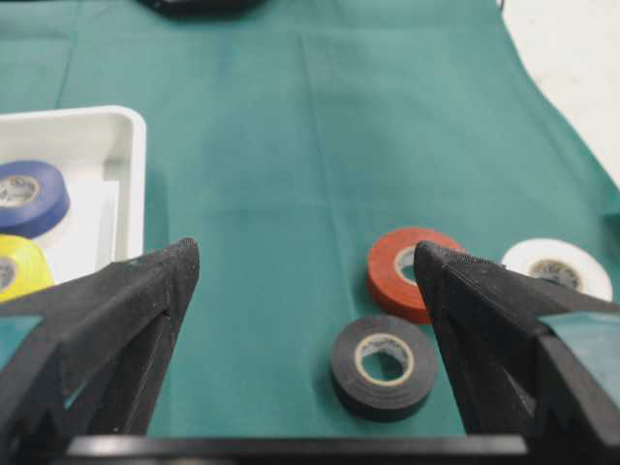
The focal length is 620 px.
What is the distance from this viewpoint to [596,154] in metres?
0.548

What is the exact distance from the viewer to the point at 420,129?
1.866 feet

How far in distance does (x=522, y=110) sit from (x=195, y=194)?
323mm

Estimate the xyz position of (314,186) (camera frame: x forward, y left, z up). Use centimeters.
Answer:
(51.5, -1.1, 3.4)

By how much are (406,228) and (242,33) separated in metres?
0.318

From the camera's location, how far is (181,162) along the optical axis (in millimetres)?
531

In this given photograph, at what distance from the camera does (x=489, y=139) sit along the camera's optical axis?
1.837 feet

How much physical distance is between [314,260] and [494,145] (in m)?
0.212

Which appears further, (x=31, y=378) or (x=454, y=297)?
(x=454, y=297)

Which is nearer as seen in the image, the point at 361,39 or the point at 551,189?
the point at 551,189

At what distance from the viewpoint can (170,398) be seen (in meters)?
0.385

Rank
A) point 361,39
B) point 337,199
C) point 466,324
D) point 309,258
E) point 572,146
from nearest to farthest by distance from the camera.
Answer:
point 466,324, point 309,258, point 337,199, point 572,146, point 361,39

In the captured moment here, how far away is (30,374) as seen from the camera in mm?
89

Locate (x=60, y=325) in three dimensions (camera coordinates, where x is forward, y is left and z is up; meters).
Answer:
(0.097, 0.038, -0.016)

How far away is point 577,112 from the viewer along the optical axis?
0.590 m

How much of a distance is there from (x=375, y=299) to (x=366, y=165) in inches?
5.66

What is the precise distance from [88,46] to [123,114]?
0.193 metres

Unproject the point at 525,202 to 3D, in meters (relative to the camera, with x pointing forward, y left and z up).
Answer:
(0.507, -0.185, 0.020)

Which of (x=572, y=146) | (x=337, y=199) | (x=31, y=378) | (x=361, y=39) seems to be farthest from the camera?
(x=361, y=39)

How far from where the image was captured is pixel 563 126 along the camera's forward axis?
57.5 centimetres

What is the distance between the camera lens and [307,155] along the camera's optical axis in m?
0.541

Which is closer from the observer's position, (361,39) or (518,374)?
(518,374)

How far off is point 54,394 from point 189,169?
44.7 cm
